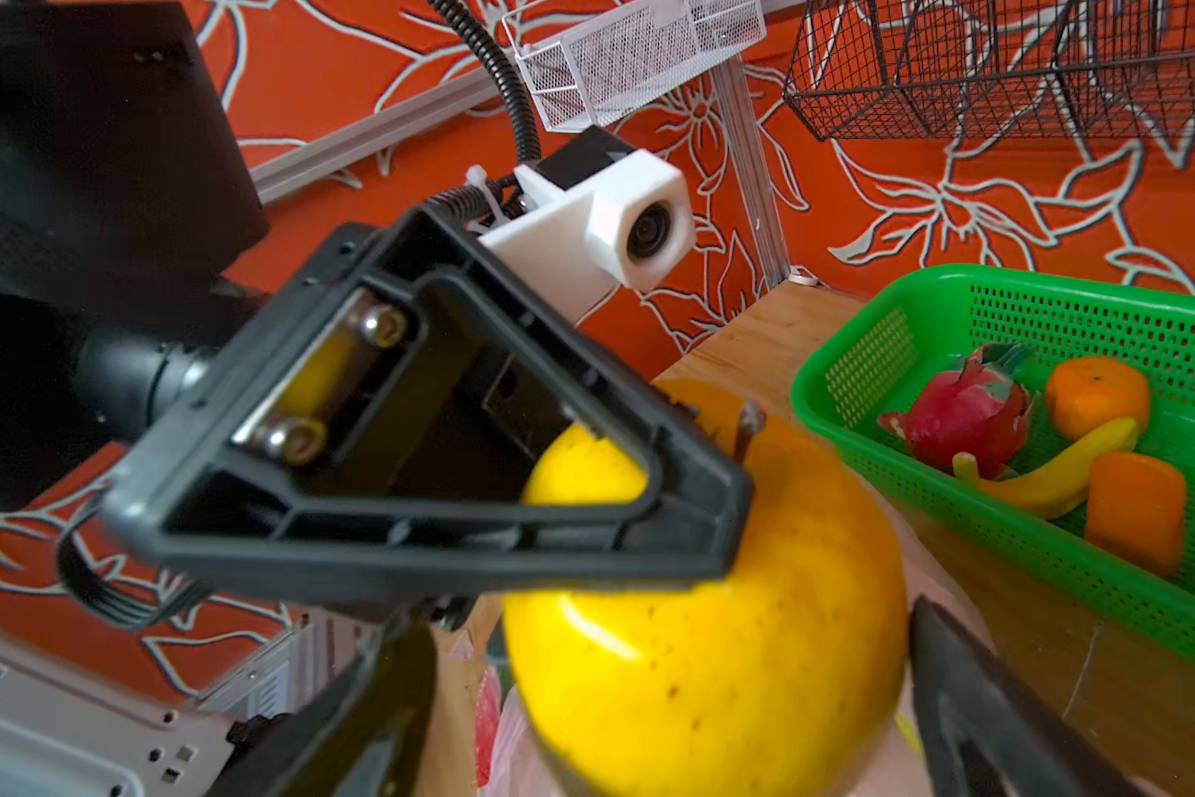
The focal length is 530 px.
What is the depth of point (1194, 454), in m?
0.425
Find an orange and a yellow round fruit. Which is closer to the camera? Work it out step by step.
Orange: at (1094, 391), depth ≈ 44.3 cm
Yellow round fruit: at (708, 698), depth ≈ 7.6 cm
Comparison: 7.6 < 44.3
Closer to the camera: yellow round fruit
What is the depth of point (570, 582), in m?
0.075
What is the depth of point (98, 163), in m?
0.120
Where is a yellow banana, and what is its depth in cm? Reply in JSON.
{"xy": [1047, 493], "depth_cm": 41.3}
